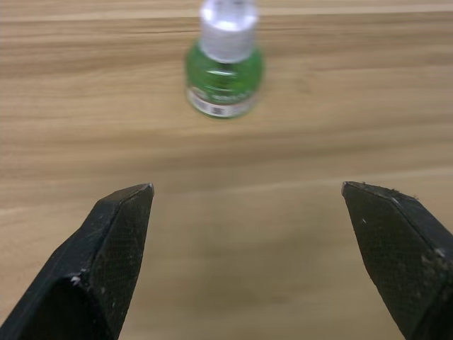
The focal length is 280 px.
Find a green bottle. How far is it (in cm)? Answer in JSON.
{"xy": [224, 60], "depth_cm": 13.8}
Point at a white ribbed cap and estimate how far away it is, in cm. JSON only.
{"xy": [228, 20], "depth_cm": 12.2}
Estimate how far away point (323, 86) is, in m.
0.188
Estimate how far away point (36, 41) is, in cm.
19.5
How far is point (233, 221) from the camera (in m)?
0.137
